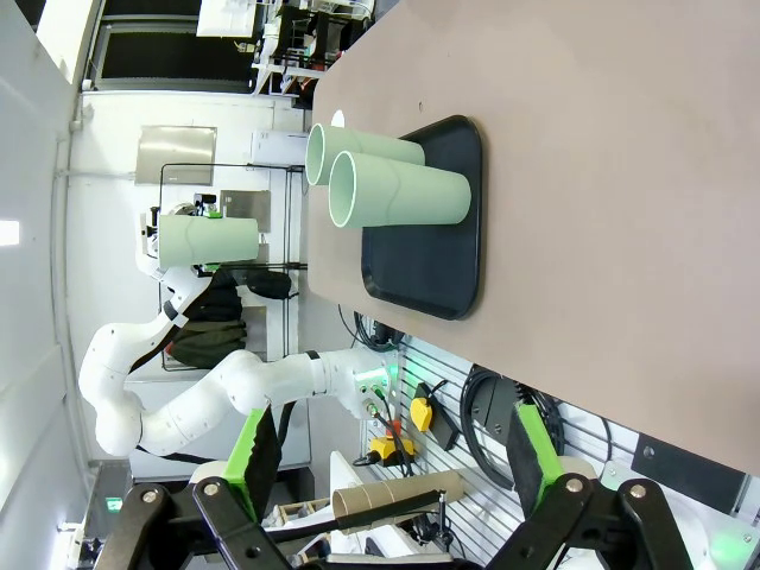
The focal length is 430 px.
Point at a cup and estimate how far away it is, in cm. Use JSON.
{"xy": [375, 190], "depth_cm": 44.9}
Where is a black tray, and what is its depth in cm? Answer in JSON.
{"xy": [420, 267], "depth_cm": 63.3}
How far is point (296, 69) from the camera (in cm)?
280.1
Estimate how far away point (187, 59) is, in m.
3.740
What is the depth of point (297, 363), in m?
0.983
